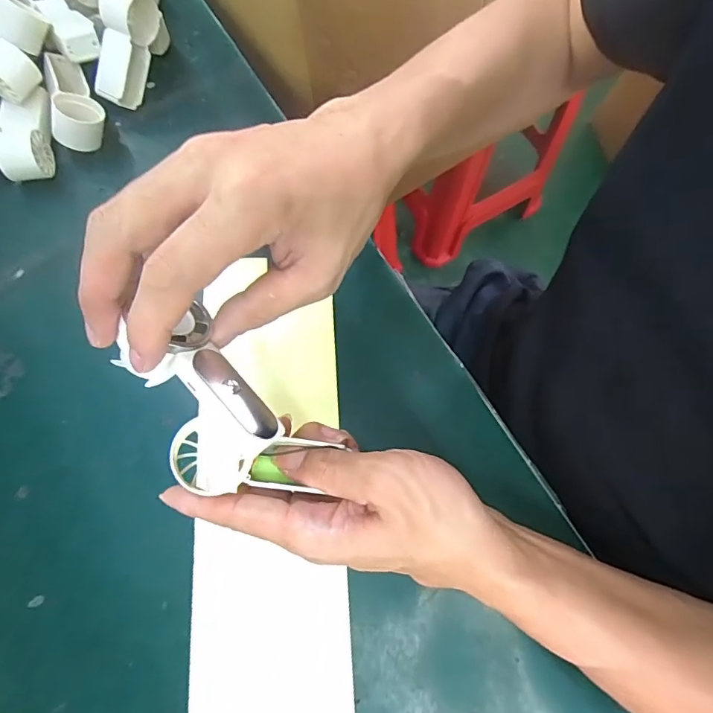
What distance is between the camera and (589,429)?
0.36 m

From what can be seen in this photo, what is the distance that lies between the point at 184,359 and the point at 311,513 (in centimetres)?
9.6

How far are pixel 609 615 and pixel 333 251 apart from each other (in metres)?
0.23

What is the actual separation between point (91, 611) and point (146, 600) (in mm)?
37

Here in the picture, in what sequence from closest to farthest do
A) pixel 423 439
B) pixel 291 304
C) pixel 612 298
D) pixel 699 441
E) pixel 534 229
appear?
pixel 291 304 < pixel 699 441 < pixel 612 298 < pixel 423 439 < pixel 534 229

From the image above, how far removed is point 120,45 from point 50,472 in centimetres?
37.7

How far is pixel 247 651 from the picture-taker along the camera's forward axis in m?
0.33

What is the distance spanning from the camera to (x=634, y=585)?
0.27 m

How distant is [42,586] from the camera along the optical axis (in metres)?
0.33

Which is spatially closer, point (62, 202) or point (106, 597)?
point (106, 597)

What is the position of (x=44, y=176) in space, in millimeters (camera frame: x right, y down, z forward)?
(-278, -161, 423)

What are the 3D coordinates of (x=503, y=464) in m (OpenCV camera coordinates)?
(0.111, 0.081, 0.359)

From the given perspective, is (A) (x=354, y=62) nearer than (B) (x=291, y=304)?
No

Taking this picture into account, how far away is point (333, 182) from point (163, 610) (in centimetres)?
31.4

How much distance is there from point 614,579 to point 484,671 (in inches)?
4.93

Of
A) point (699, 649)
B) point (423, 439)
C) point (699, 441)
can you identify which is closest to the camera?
point (699, 649)

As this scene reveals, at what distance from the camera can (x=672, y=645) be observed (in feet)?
0.82

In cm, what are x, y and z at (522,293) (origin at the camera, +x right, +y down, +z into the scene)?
(18.5, -7.0, 52.7)

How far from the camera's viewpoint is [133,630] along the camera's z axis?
12.91 inches

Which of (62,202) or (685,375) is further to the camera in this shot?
(62,202)

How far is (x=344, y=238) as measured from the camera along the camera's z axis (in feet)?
0.70

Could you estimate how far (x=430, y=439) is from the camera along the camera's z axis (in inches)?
14.46

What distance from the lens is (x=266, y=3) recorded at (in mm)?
436
